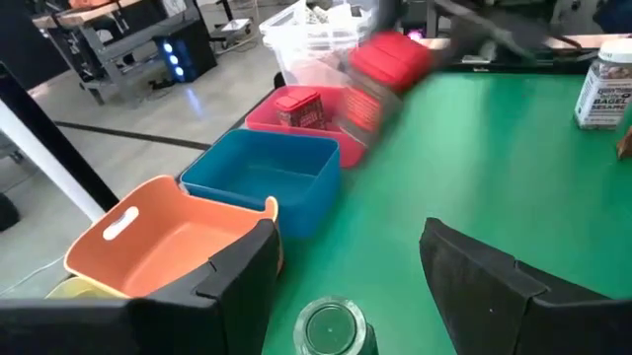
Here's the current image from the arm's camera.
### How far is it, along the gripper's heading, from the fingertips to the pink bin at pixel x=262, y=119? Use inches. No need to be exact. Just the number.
17

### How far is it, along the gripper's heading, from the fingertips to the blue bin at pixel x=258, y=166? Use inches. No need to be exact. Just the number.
16

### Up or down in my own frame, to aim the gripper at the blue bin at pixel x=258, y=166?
down

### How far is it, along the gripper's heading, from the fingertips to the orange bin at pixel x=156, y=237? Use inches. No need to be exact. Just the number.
11

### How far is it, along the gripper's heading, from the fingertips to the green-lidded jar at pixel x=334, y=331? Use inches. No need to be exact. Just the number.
2

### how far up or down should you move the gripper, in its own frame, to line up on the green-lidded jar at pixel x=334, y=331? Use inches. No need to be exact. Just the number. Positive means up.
-4

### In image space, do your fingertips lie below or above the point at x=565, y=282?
above

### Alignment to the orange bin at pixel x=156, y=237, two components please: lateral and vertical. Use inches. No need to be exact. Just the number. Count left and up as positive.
[9, -6]

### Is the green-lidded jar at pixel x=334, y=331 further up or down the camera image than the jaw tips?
down

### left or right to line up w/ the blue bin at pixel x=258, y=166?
left

